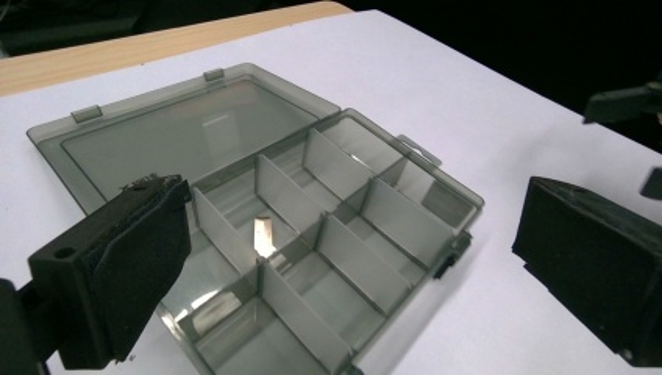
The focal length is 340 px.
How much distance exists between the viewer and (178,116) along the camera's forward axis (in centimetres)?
29.0

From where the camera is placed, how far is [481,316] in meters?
0.222

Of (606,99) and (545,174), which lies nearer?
(606,99)

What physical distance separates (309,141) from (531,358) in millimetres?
205

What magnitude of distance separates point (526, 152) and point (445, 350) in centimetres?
25.4

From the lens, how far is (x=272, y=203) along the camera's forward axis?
0.793ft

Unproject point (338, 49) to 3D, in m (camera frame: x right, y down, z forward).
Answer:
(0.009, -0.179, 0.438)

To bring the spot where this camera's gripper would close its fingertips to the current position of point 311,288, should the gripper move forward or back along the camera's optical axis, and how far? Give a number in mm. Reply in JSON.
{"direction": "forward", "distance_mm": 101}

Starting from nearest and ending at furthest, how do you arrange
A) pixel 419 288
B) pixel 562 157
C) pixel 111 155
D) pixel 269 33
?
pixel 419 288 < pixel 111 155 < pixel 562 157 < pixel 269 33

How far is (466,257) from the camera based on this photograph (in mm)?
252

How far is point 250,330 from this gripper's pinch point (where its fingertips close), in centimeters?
12.2

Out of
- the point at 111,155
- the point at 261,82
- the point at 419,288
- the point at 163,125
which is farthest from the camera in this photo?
the point at 261,82

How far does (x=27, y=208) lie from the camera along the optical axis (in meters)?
0.212

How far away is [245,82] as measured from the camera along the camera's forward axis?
0.341m

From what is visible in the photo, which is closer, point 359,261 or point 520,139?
point 359,261

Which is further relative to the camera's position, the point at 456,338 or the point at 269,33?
the point at 269,33

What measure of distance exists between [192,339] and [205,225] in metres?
0.068

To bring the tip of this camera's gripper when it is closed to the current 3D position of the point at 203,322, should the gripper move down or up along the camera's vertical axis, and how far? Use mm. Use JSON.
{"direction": "down", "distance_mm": 65}

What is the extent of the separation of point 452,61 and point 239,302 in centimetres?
44.4

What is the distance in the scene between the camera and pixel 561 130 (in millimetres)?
411

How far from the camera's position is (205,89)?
0.319 meters

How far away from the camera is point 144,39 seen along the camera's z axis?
1.315 feet

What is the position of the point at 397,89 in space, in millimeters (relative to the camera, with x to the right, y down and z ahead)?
(78, -115, 399)

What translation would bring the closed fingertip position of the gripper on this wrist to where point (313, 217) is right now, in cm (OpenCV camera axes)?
(-2.1, 1.7, 10.3)

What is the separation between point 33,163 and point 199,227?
0.423 feet

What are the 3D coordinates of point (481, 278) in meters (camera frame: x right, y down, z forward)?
(0.108, 0.065, 0.242)

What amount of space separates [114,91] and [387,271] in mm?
286
